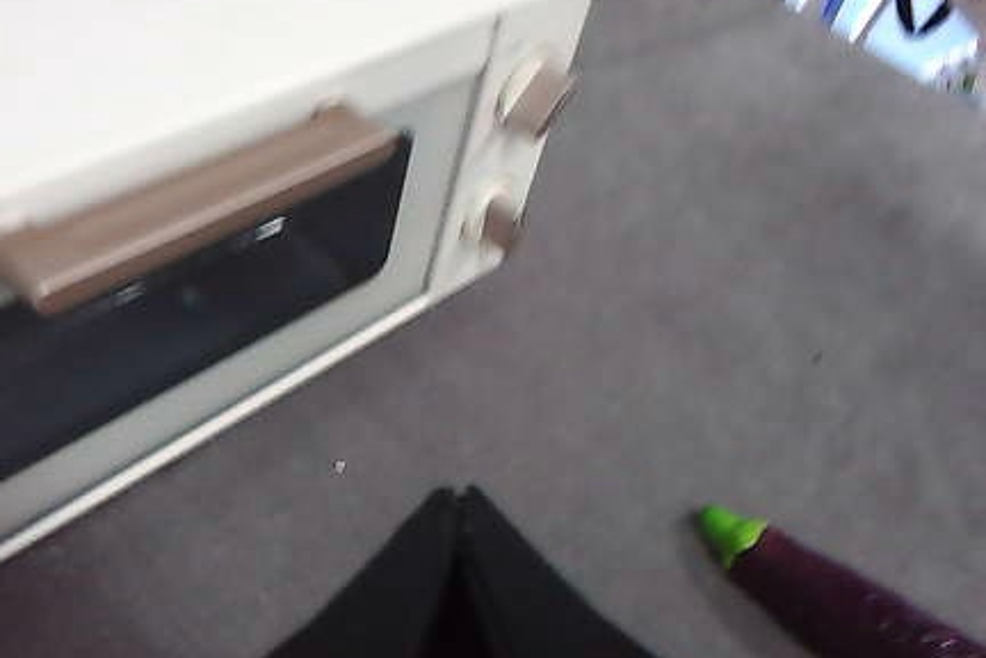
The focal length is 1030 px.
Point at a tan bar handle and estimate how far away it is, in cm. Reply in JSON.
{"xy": [192, 204], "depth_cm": 30.9}
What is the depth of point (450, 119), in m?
0.43
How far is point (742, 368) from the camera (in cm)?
58.4
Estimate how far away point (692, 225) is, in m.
0.67
